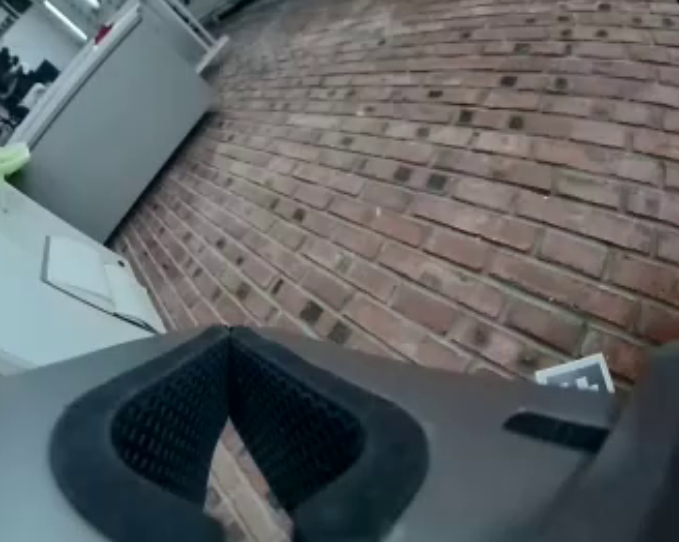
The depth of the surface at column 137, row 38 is 81.5 cm.
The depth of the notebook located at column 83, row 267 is 51.9 cm.
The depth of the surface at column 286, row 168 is 89.6 cm.
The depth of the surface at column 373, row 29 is 97.5 cm.
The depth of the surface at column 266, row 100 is 111.7 cm.
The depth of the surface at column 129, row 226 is 121.3 cm.
